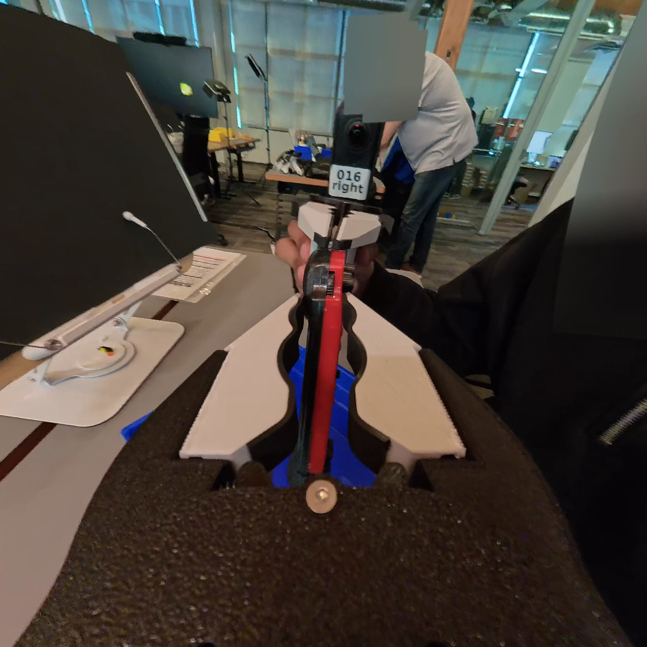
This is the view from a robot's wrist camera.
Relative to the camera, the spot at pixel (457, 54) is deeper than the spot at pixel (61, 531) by 6 ft.
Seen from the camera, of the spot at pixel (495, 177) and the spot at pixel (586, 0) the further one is the spot at pixel (495, 177).
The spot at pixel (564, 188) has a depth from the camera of 9 ft.
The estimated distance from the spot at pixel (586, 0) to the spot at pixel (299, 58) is 14 ft.
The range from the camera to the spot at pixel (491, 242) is 12 ft.
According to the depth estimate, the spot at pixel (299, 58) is 16 ft from the camera.
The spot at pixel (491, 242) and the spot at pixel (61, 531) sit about 15 ft from each other.
